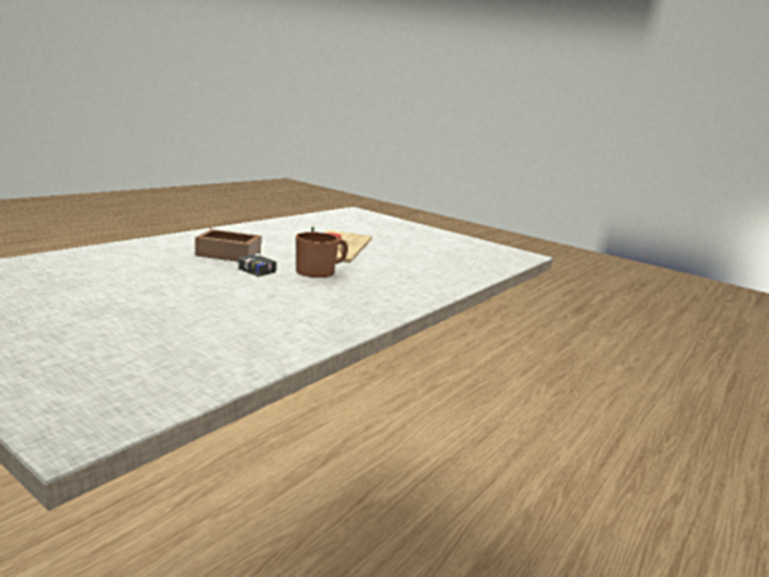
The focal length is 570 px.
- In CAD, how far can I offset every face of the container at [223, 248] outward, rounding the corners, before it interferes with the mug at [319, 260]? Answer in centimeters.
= 9
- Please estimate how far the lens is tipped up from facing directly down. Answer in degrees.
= 71
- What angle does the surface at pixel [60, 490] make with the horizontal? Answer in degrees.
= 90
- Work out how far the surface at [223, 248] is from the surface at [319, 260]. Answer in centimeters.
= 19
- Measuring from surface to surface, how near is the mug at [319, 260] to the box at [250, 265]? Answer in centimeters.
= 3
